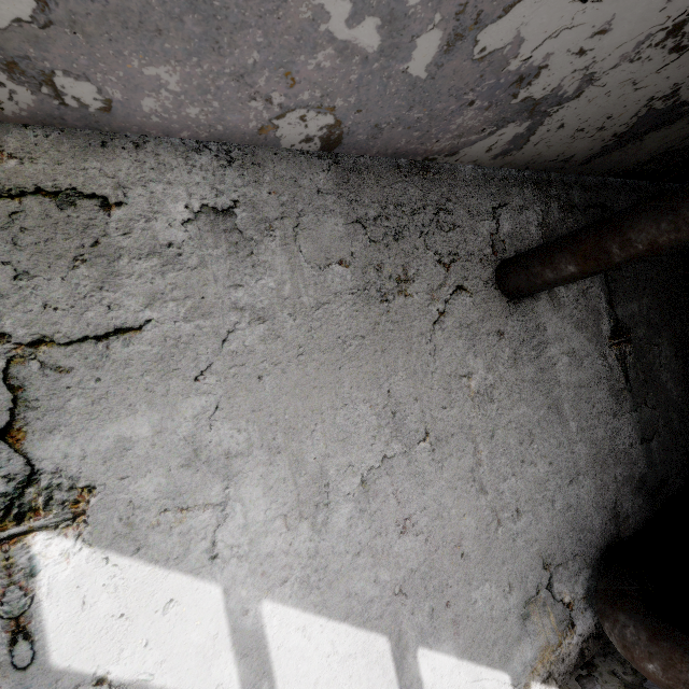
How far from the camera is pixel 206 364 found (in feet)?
10.0

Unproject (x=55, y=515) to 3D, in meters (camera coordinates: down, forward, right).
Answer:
(1.23, 2.48, -2.08)

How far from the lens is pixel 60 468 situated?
253 centimetres

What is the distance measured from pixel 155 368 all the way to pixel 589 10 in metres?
4.66

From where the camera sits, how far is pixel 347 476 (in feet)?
11.4

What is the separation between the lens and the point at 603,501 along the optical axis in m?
5.16

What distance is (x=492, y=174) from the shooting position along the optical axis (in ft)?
16.9

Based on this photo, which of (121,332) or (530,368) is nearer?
(121,332)

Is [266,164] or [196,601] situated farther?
[266,164]

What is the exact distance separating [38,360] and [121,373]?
1.76 ft

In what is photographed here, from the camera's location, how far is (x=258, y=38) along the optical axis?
2469 mm

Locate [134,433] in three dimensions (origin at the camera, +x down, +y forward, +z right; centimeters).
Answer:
(71, 275, -168)

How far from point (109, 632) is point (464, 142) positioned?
597 centimetres

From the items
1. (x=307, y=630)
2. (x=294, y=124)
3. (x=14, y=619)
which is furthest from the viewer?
(x=294, y=124)

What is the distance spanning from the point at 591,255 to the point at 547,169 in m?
2.81

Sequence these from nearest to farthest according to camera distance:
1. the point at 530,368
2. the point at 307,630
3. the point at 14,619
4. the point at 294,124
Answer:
the point at 14,619, the point at 307,630, the point at 294,124, the point at 530,368

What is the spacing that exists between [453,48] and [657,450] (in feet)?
22.9

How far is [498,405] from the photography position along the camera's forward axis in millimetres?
4520

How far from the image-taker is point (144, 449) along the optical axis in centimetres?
277

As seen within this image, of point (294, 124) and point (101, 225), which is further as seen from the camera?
point (294, 124)

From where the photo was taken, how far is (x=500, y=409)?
4520 mm

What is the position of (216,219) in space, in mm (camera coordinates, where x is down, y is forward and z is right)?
(-1196, 3285, -1217)

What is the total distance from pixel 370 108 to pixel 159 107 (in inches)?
75.2
